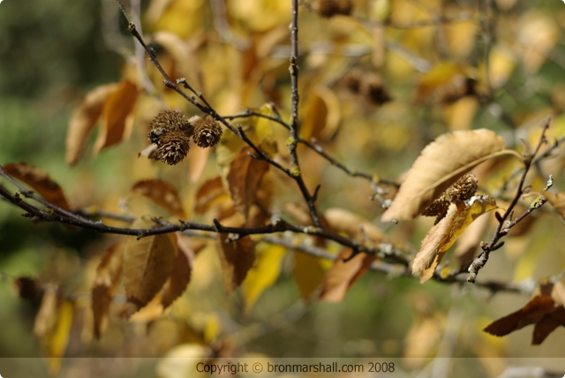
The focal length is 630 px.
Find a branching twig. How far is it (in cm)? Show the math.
Pixel: (509, 210)
Opposite edges: (474, 281), (550, 118)
Size in pixels = sqrt((550 - 474)^2 + (281 - 118)^2) = 180 px
Actual size ≈ 5.9 cm
Depth = focal length * actual size / size in pixels = 630 * 5.9 / 180 = 20.6 cm
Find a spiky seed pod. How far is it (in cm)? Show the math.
Pixel: (452, 196)
Opposite edges: (424, 215), (476, 177)
Size in pixels = sqrt((476 - 424)^2 + (215 - 177)^2) = 64 px
Actual size ≈ 2.2 cm
Depth = focal length * actual size / size in pixels = 630 * 2.2 / 64 = 21.7 cm
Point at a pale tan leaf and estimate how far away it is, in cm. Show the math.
Pixel: (442, 170)
Opposite edges: (380, 219), (490, 131)
Size in pixels = sqrt((490 - 380)^2 + (219 - 131)^2) = 141 px
Actual size ≈ 4.3 cm
Depth = focal length * actual size / size in pixels = 630 * 4.3 / 141 = 19.2 cm
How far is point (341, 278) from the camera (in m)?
0.281
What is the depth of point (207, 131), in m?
0.215
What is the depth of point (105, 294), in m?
0.286
